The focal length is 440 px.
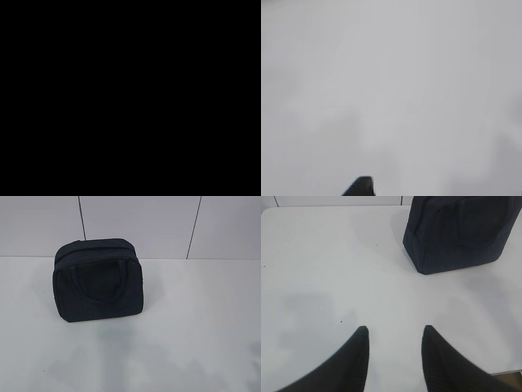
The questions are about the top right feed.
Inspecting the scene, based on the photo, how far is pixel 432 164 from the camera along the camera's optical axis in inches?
14.96

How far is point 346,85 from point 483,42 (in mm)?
145

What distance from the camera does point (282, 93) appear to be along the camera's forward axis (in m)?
0.452

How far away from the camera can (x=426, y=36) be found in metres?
0.467

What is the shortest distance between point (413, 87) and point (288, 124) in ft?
0.397

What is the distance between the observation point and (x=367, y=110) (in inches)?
16.72

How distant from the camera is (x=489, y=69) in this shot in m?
0.430

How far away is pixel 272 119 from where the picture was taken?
0.436 m

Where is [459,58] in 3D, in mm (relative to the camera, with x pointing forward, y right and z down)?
(444, 69, -40)

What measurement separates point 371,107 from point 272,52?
0.133m

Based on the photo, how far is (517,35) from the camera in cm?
44.9

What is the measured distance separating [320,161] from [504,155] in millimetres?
161

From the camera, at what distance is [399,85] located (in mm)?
436

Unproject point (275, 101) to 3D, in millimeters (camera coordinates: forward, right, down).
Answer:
(448, -111, 3)

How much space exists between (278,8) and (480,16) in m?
0.226

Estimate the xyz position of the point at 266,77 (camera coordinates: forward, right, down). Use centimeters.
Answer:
(46.7, -12.3, -2.0)

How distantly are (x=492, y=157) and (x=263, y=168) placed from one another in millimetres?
200

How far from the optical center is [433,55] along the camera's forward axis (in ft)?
1.479
